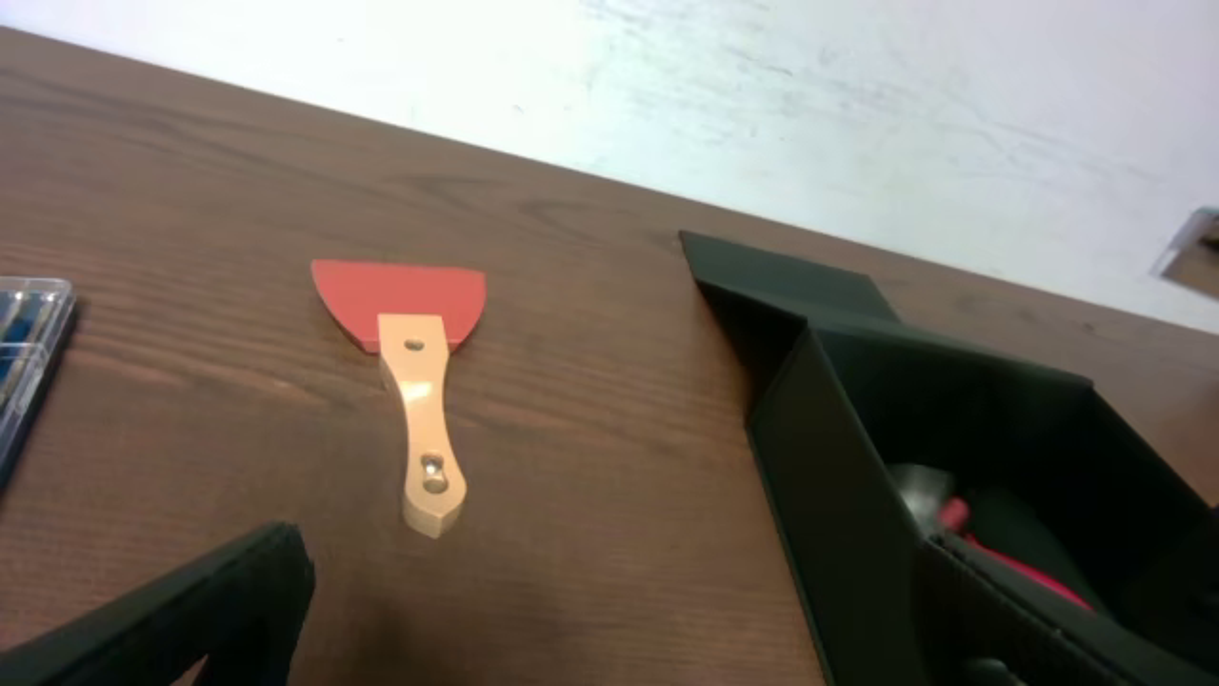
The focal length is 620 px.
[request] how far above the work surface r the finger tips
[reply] roughly 6.0 in
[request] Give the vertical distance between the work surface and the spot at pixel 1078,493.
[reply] roughly 1.4 in
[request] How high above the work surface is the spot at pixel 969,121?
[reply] roughly 5.6 in
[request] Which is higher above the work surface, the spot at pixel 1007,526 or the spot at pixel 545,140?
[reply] the spot at pixel 545,140
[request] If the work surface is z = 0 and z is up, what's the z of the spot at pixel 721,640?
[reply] roughly 0.0 in
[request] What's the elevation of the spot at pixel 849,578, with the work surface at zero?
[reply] roughly 1.6 in
